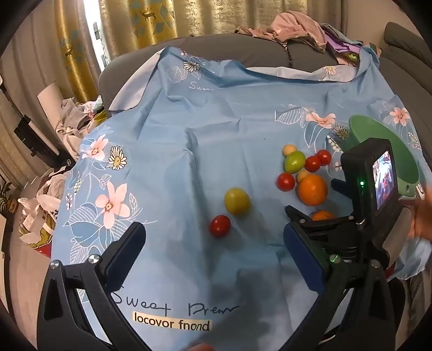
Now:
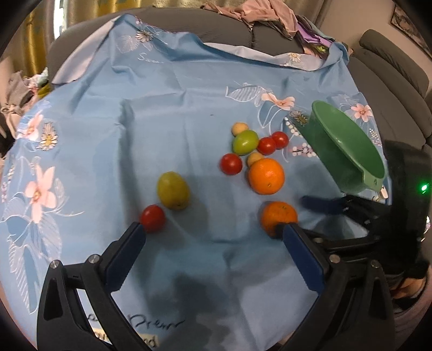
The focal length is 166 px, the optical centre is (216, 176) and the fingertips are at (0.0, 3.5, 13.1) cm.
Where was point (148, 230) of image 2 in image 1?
[215, 235]
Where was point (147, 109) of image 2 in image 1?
[208, 136]
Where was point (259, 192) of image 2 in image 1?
[307, 204]
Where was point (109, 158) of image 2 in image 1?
[181, 179]
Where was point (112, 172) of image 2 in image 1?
[186, 190]
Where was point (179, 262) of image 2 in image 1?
[240, 261]
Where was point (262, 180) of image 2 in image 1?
[308, 193]
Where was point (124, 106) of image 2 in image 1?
[188, 134]
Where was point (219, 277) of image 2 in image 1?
[271, 272]
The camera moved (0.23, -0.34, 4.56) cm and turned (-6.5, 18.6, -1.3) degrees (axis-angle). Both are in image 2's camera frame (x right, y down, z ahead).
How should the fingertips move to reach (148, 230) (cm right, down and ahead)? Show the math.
In image 1: (215, 235)
Lens distortion: too large to triangulate
Estimated depth ~ 14.8 cm
Right of the camera ~ -6.8 cm
Down from the camera ~ 5.4 cm
Offset = (right, down, depth) - fingertips = (-6.8, 5.4, 14.8) - (0.0, 3.5, 13.1) = (-6.8, 1.9, 1.7) cm
Would closing now pinch that exact spot? no
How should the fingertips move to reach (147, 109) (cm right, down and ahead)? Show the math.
In image 1: (208, 136)
Lens distortion: too large to triangulate
Estimated depth ~ 24.9 cm
Right of the camera ~ -11.9 cm
Down from the camera ~ -11.5 cm
Offset = (right, down, depth) - fingertips = (-11.9, -11.5, 24.9) - (0.0, 3.5, 13.1) = (-11.9, -15.0, 11.8) cm
Would closing now pinch that exact spot? no
